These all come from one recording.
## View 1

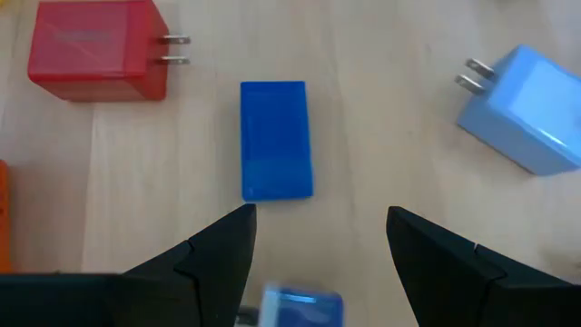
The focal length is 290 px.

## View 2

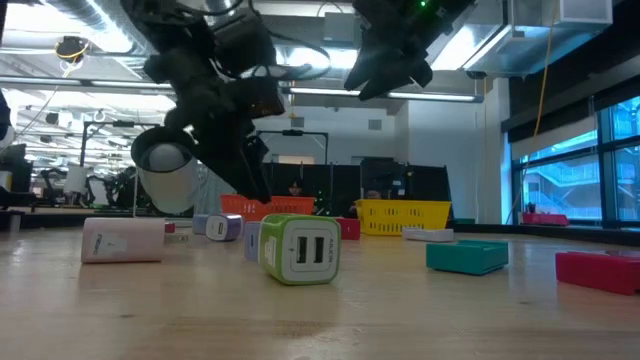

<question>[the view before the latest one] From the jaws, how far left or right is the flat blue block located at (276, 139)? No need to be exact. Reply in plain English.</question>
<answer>The TCP must translate sideways to align with the flat blue block located at (276, 139), by 0.02 meters left.</answer>
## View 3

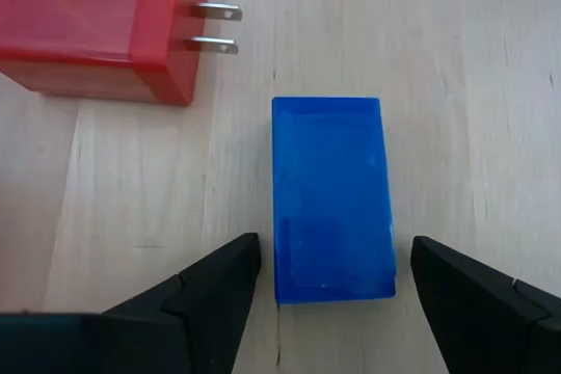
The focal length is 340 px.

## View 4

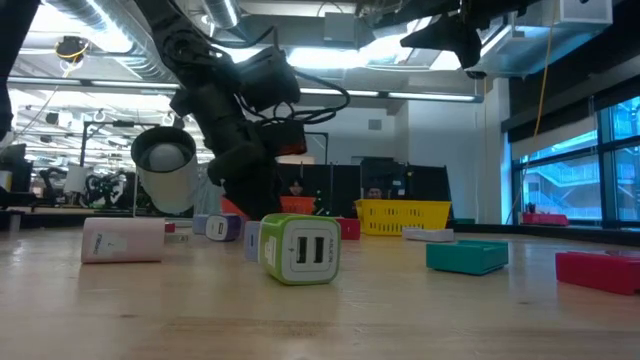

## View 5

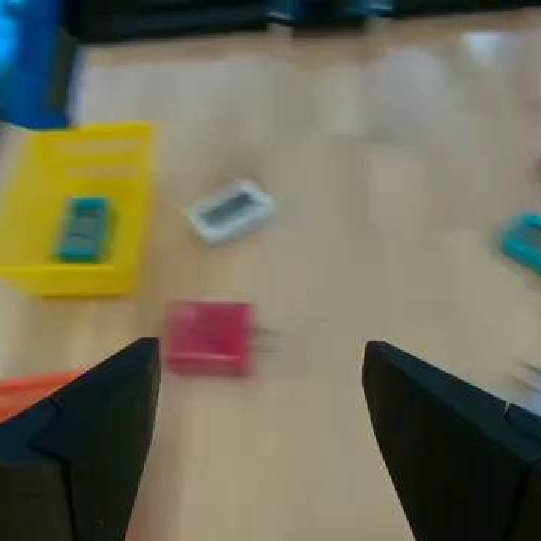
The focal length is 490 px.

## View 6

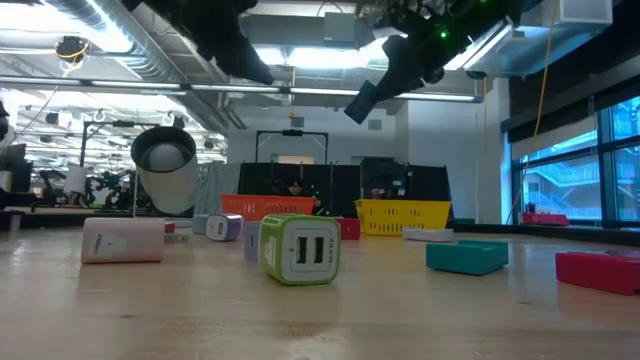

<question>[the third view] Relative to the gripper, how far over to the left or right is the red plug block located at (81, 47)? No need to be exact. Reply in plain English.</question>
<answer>Taken left-right from the claw, the red plug block located at (81, 47) is located 0.07 meters left.</answer>
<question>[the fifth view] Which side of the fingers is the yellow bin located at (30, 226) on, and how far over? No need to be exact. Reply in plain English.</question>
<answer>Centering the tool tip on the yellow bin located at (30, 226) calls for a sideways translation of 0.17 meters left.</answer>
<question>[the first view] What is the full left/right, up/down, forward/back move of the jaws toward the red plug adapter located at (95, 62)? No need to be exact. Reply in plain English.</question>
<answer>Seen from the gripper's frame, the fingertips reach the red plug adapter located at (95, 62) by moving 0.11 meters left, 0.05 meters up and 0.05 meters forward.</answer>
